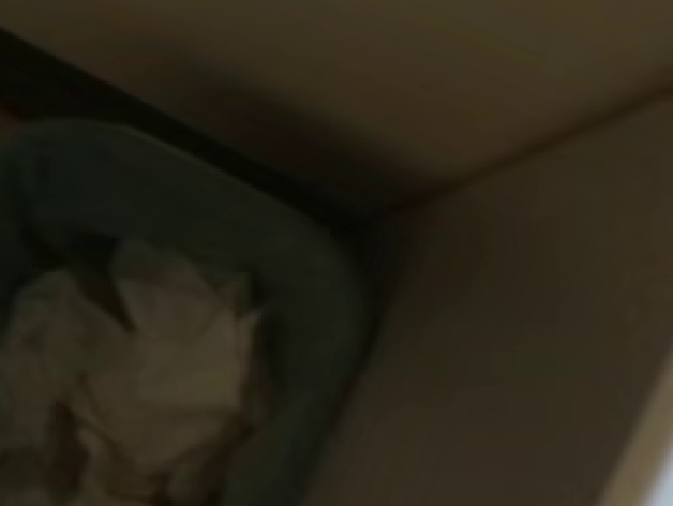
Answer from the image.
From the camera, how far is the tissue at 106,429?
Roughly 948 mm
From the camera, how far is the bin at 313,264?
Roughly 786 mm
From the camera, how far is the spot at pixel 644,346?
Roughly 372 mm
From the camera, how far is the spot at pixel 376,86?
Roughly 683 mm
